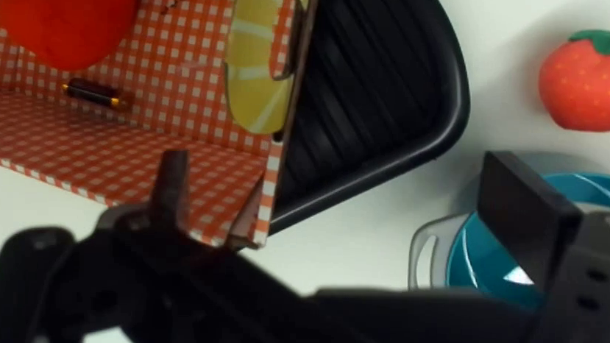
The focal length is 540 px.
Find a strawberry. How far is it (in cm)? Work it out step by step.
Position in the image: (600, 84)
Opposite edges: (598, 132), (602, 30)
Apparent span = √((602 − 598)² + (132 − 30)²) = 102 px
Real span ≈ 5.2 cm
Depth = focal length × real span / apparent span = 540 × 5.2 / 102 = 27.5 cm
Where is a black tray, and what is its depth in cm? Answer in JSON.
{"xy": [380, 76], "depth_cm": 34.5}
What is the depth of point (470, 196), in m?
0.334
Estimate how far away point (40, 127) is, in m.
0.338
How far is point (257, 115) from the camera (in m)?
0.207
